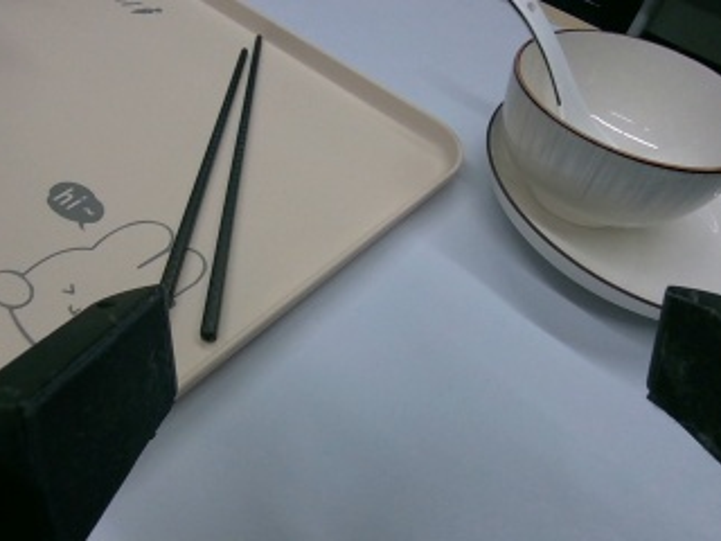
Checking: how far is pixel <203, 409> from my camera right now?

17.9 cm

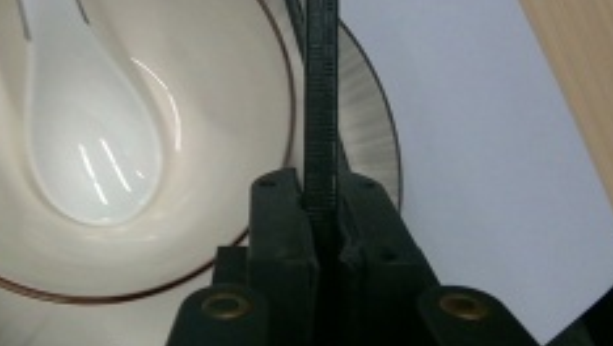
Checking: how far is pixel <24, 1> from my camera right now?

16.2 cm

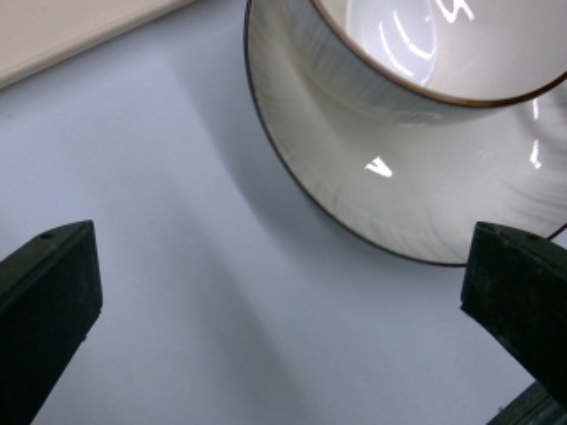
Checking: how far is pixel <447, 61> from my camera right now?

17.8 cm

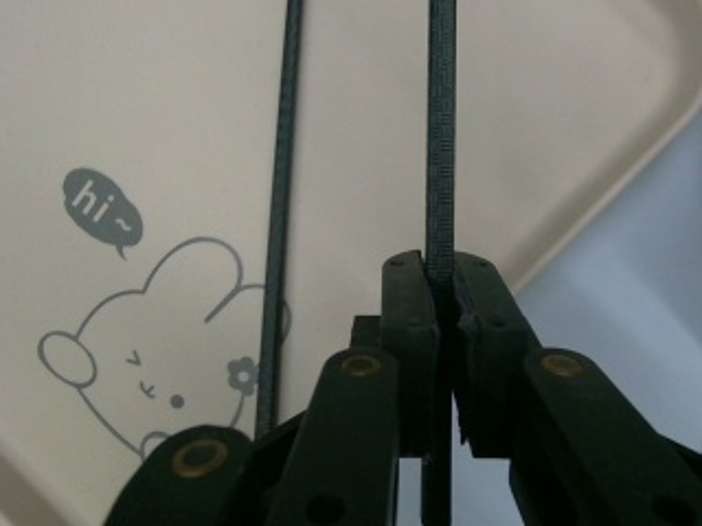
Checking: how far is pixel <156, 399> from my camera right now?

16.3 cm

